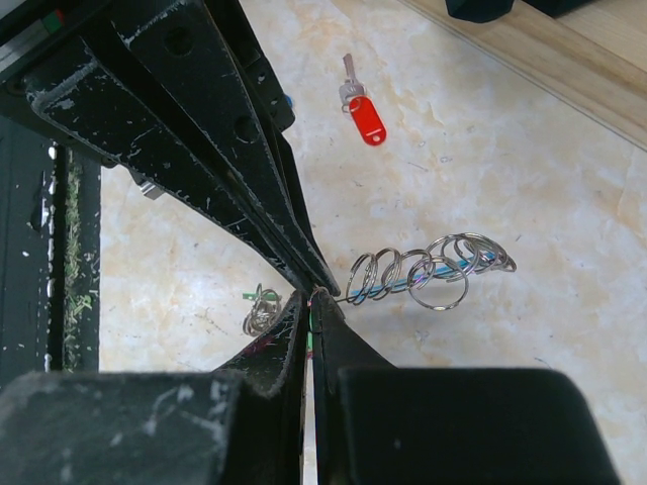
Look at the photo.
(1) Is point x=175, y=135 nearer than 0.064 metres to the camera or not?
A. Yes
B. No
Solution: B.
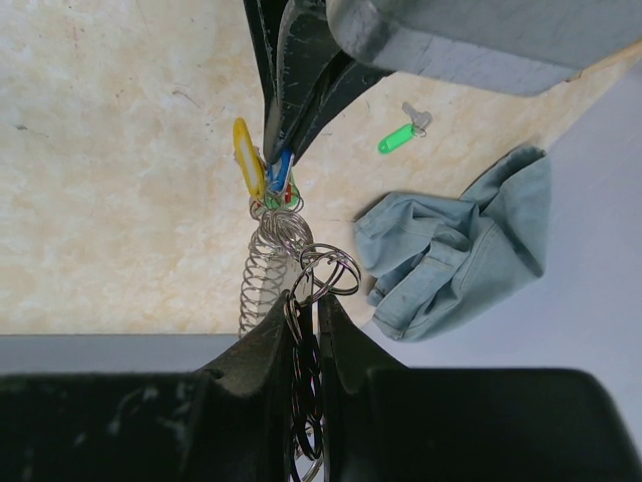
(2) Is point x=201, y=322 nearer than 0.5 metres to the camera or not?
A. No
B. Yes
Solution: A.
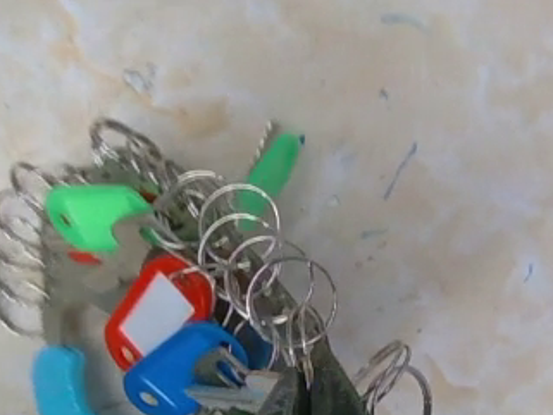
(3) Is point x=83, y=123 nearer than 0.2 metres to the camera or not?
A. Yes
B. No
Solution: B.
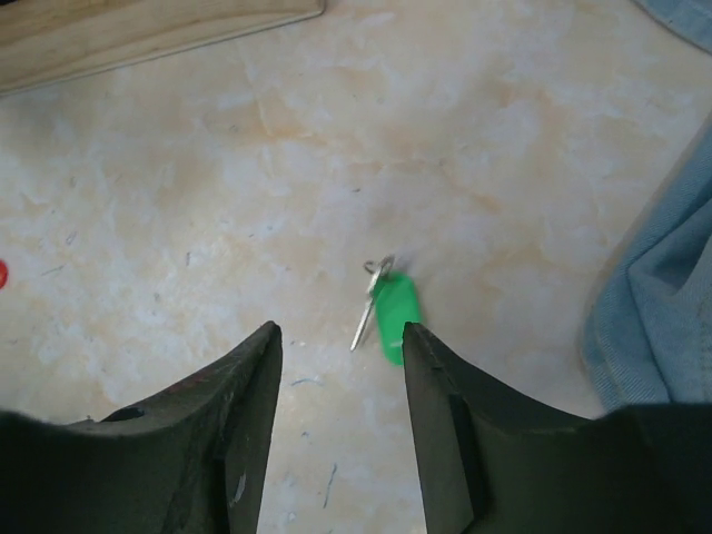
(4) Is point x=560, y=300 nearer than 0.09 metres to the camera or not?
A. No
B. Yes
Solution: A.
